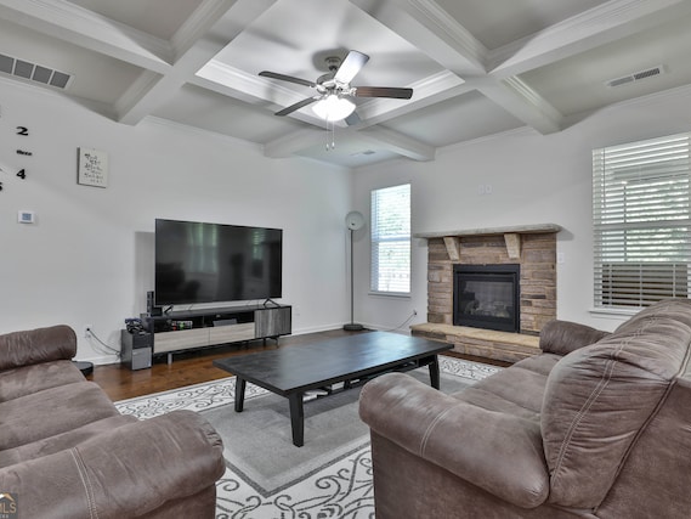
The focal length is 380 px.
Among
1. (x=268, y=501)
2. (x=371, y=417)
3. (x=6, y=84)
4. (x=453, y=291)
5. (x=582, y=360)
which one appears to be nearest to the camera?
(x=582, y=360)

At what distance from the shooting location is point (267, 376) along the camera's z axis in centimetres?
233

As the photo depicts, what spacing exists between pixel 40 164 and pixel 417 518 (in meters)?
4.31

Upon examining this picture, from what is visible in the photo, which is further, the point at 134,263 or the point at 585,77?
the point at 134,263

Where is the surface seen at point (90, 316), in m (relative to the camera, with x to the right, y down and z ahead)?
(-2.66, 0.59, 3.88)

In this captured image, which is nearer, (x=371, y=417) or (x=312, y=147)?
(x=371, y=417)

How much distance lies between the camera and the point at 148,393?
3073mm

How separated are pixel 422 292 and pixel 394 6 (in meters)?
4.01

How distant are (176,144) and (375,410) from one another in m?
4.23

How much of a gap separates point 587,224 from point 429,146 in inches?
86.8

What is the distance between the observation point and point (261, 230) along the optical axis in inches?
198

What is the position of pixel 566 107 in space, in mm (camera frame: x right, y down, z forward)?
(2335, -1609, 4169)

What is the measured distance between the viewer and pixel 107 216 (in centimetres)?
401

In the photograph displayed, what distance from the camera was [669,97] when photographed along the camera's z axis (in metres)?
3.82

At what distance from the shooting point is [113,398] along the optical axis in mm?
2942

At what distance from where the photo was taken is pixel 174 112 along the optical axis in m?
4.16

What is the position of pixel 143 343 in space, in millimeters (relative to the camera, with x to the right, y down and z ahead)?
(-2037, 845, 3783)

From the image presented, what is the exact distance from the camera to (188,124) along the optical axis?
4.53 m

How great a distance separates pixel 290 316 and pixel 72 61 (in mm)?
3509

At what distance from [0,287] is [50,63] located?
2.03 meters

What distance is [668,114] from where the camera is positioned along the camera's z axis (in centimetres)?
383

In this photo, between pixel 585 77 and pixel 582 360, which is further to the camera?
pixel 585 77

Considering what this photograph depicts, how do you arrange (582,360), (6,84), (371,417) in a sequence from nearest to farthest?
1. (582,360)
2. (371,417)
3. (6,84)
